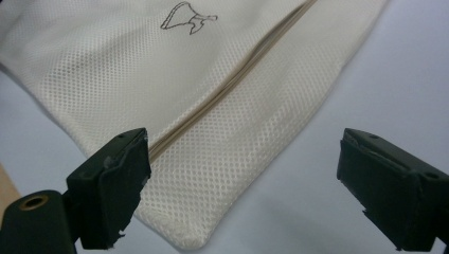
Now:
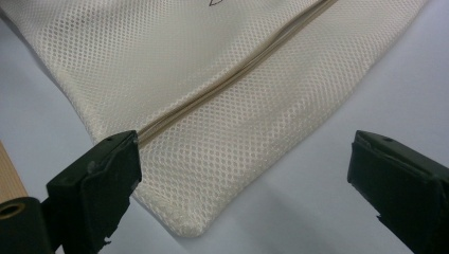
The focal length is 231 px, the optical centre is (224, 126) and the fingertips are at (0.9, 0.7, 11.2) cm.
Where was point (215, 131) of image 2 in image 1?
[206, 148]
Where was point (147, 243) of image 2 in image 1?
out of view
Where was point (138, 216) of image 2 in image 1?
[144, 236]
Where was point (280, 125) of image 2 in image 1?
[264, 134]
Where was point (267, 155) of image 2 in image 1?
[255, 163]
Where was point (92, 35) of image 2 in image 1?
[87, 77]
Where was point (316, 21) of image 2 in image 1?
[288, 34]
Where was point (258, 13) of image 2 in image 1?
[234, 35]
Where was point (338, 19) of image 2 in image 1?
[308, 28]
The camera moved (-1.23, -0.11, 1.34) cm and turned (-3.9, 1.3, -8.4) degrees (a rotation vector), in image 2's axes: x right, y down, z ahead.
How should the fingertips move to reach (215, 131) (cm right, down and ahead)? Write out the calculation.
In image 1: (206, 148)
Lens distortion: small
Corrected for the turn = (206, 148) rotated by (3.9, -1.3, 8.4) degrees = (199, 129)
Shift in x = 199 − 215 = -16 px
Pixels from centre = 199 − 224 = -25 px
Depth = (focal length × move right − pixels from centre × move ahead) ÷ shift = (231 × (-1.23) − (-25) × 1.34) ÷ (-16) = (-284.13 − (-33.5)) ÷ (-16) = -250.63 ÷ (-16) = 15.7 cm
Right of the camera = (x − centre x) × depth ÷ focal length = (215 − 224) × 15.7 ÷ 231 = -0.6 cm
Down from the camera = (y − centre y) × depth ÷ focal length = (131 − 126) × 15.7 ÷ 231 = 0.3 cm
From the fingertips = (right, down, depth) − fingertips = (-0.6, 0.3, 15.7) − (0.9, 0.7, 11.2) = (-1.5, -0.4, 4.5) cm
Between the fingers? no
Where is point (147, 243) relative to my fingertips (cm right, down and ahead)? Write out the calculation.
In image 1: out of view, so can't triangulate
Depth ≈ 13.1 cm
Right of the camera = (x − centre x) × depth ÷ focal length = (147 − 224) × 13.1 ÷ 231 = -4.4 cm
Down from the camera = (y − centre y) × depth ÷ focal length = (243 − 126) × 13.1 ÷ 231 = 6.6 cm
From the fingertips = (right, down, depth) − fingertips = (-4.4, 6.6, 13.1) − (0.9, 0.7, 11.2) = (-5.3, 5.9, 1.9) cm
Between the fingers? no
